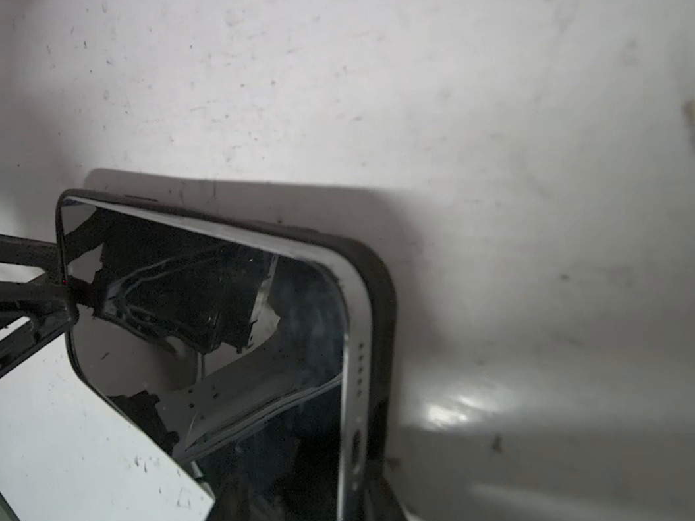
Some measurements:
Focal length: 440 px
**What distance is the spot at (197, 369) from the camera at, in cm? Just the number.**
11.6

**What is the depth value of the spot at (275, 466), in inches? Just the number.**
4.0

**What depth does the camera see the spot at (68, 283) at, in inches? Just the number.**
6.3

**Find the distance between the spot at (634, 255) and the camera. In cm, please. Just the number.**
7.1

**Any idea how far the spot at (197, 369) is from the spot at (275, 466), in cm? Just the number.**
3.2

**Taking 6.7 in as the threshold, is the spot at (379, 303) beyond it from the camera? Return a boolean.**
false

